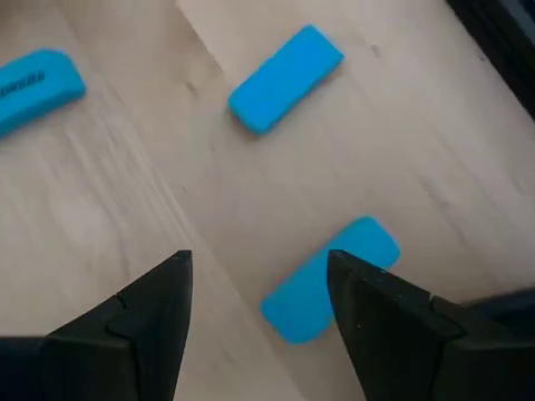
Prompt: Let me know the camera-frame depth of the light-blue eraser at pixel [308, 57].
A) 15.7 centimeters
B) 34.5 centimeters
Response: A)

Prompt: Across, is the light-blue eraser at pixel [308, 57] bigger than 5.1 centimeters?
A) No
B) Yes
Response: A)

